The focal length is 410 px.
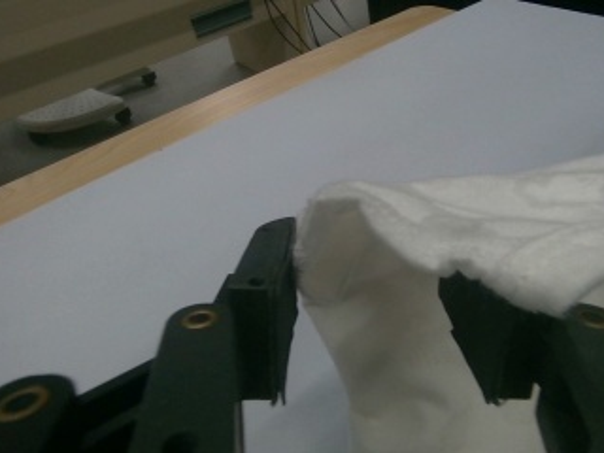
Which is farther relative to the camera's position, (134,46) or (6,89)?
(134,46)

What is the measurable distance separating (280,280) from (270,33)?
1.65 metres

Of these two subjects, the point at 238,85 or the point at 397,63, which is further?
the point at 238,85

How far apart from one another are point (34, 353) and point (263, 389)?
164 mm

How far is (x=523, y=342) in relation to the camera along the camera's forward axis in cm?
7.1

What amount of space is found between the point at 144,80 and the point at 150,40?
72.8cm

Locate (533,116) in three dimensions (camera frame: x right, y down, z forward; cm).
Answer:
(15.5, -7.4, 26.3)

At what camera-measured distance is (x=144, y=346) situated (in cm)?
18.7

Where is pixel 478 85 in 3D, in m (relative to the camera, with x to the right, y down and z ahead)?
(0.136, -0.108, 0.305)

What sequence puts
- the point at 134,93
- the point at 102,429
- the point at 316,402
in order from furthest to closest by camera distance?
the point at 134,93 > the point at 316,402 > the point at 102,429

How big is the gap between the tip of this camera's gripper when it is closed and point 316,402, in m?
0.07

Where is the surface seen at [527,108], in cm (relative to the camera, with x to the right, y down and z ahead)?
(15.6, -8.1, 27.1)

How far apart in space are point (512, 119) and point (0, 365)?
317 mm

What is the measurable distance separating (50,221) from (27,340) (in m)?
0.09

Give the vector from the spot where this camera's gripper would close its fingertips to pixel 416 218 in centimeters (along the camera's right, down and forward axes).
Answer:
(1.0, -0.8, -1.6)

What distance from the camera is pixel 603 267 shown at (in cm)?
7.4

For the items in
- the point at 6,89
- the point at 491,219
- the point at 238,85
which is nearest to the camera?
the point at 491,219

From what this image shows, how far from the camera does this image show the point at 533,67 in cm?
31.3

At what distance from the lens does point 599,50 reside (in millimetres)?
316

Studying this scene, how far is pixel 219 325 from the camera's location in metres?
0.07

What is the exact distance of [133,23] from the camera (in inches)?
46.28

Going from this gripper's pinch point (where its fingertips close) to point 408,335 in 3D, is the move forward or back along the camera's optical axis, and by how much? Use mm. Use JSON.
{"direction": "forward", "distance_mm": 26}

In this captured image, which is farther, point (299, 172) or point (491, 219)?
point (299, 172)

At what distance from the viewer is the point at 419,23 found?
46.4 centimetres

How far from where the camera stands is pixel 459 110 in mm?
284

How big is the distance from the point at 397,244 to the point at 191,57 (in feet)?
7.32

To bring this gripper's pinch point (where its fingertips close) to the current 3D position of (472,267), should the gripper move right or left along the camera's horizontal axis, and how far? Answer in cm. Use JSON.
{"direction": "right", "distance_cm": 1.7}
